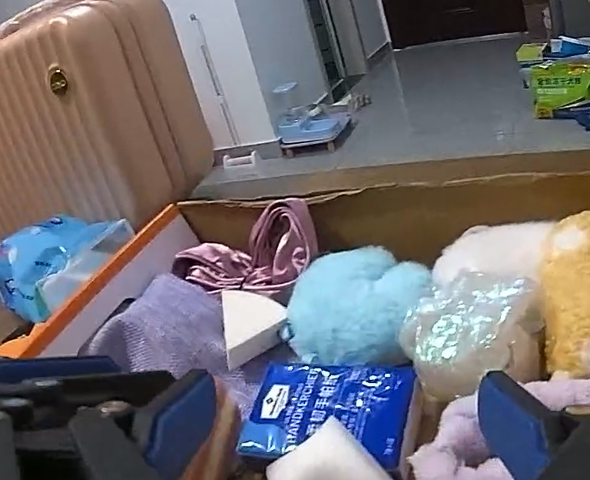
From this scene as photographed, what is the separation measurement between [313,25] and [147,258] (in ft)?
10.98

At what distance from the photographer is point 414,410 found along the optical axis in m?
0.24

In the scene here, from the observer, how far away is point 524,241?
0.28 m

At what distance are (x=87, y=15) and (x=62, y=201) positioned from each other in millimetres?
188

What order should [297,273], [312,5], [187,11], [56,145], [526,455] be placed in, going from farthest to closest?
[312,5]
[187,11]
[56,145]
[297,273]
[526,455]

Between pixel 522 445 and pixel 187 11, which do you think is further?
pixel 187 11

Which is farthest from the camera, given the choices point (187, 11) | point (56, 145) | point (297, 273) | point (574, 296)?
point (187, 11)

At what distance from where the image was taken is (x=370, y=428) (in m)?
0.23

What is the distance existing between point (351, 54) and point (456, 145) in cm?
169.8

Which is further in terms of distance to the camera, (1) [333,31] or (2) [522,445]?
(1) [333,31]

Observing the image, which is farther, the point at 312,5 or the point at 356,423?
the point at 312,5

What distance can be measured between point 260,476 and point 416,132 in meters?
2.71

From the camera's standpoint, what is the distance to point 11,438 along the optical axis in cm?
8.0

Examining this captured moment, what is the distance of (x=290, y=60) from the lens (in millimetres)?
3159

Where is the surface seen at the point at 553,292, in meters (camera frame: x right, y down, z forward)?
(0.117, 0.024, 0.240)

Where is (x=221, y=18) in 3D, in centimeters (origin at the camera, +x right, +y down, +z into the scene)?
(-38.3, -110.1, 270.3)

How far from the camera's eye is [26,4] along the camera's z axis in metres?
3.05

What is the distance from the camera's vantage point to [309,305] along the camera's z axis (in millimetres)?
306

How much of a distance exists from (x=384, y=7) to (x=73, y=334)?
4.70m

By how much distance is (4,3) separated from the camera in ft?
10.17

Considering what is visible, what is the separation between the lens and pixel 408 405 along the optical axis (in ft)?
0.78

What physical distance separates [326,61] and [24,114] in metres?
3.30

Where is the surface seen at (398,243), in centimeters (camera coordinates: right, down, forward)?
(6.4, 0.2, 35.0)
